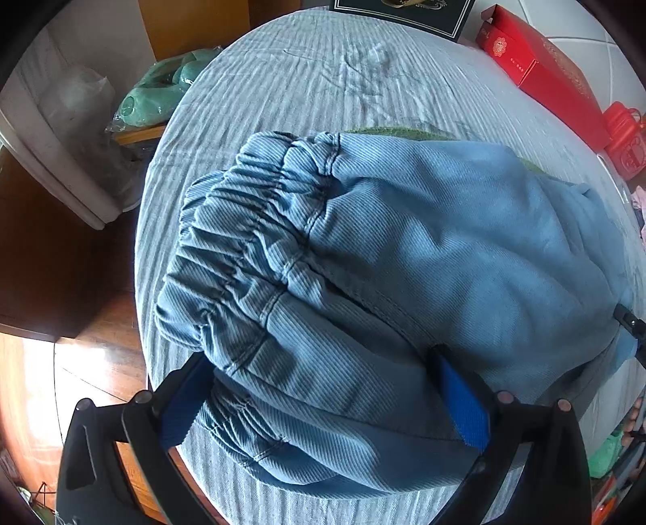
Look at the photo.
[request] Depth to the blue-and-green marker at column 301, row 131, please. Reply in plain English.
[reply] There isn't a blue-and-green marker in this view.
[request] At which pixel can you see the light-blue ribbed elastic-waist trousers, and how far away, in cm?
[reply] column 403, row 250, 11 cm
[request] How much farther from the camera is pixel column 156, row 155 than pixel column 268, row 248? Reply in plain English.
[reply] Along the optical axis, pixel column 156, row 155 is offset behind pixel column 268, row 248 by 5 cm.
